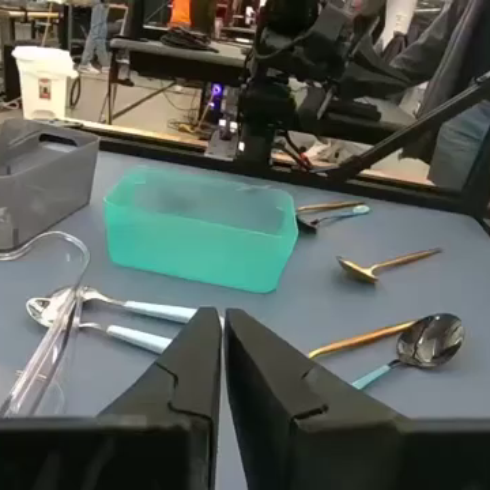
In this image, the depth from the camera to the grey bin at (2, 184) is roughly 40.0 centimeters.
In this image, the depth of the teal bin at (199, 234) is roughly 40.5 centimeters.
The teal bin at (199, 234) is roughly 17.6 centimeters across.
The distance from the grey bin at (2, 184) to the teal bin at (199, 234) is 18.6 centimeters.
